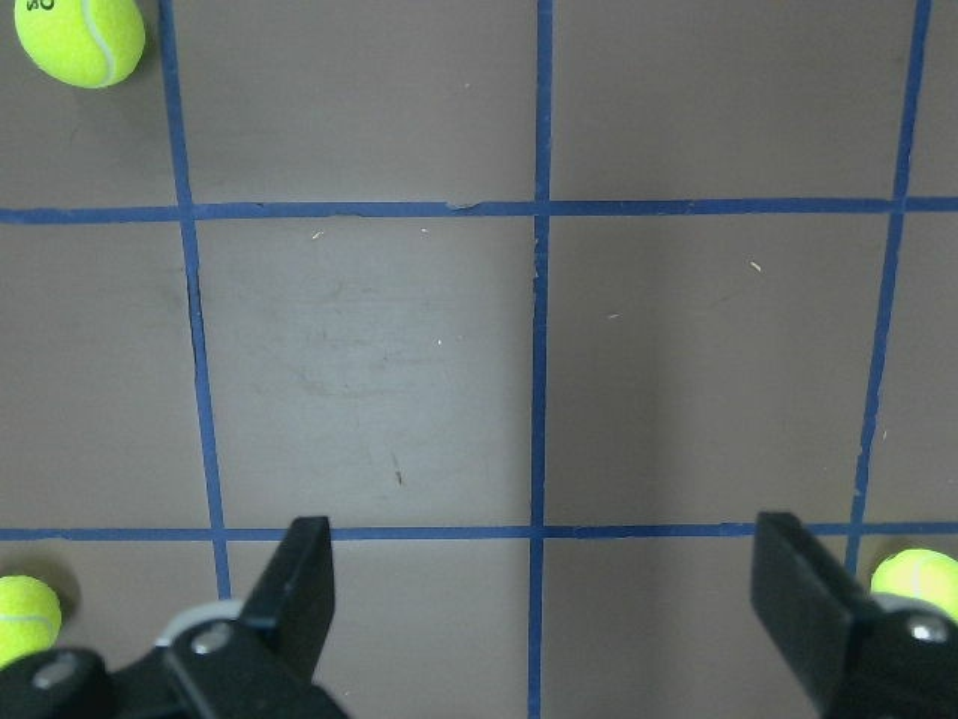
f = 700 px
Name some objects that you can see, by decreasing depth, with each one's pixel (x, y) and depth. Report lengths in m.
- yellow tennis ball: [30, 611]; 0.490 m
- yellow tennis ball: [930, 575]; 0.480 m
- yellow tennis ball: [84, 44]; 0.391 m

